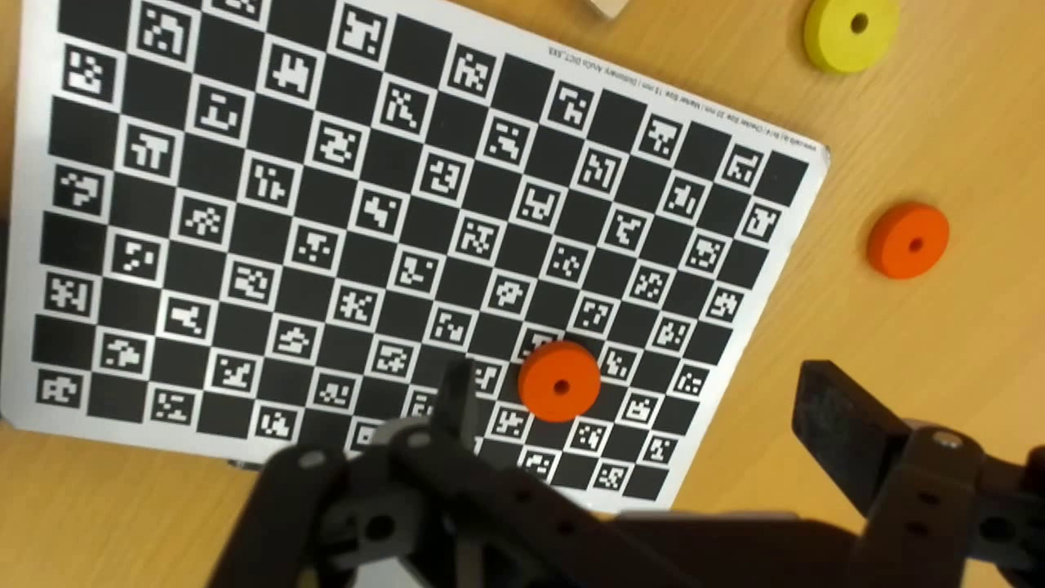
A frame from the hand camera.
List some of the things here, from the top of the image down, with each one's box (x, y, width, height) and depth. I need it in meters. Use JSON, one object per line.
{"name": "yellow disc", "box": [804, 0, 95, 74], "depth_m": 0.237}
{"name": "checkerboard calibration board", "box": [0, 0, 828, 511], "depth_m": 0.224}
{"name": "orange disc", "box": [867, 203, 82, 76], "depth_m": 0.284}
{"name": "orange disc", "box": [518, 341, 82, 81], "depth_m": 0.268}

